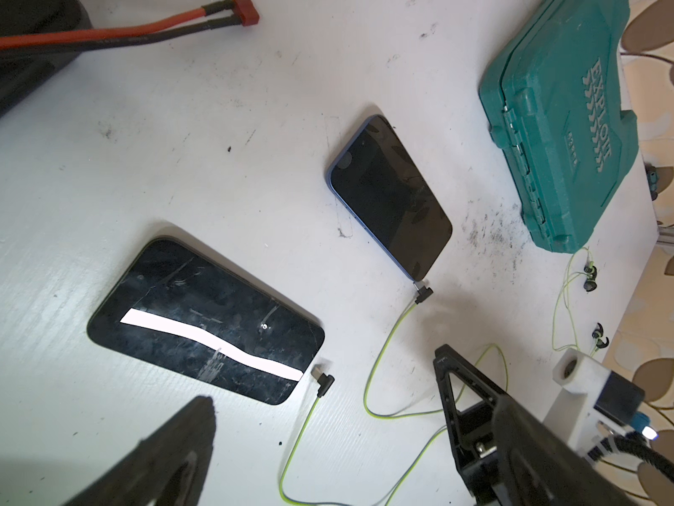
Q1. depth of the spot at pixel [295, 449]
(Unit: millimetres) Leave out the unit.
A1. 264

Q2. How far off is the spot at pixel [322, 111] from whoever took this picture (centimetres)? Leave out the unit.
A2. 21.3

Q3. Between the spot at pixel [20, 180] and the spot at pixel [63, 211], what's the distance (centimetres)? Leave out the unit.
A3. 2.0

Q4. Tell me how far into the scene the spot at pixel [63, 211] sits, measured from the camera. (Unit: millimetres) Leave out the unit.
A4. 161

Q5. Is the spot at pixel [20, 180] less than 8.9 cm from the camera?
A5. no

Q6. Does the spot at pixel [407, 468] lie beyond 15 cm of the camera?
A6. yes

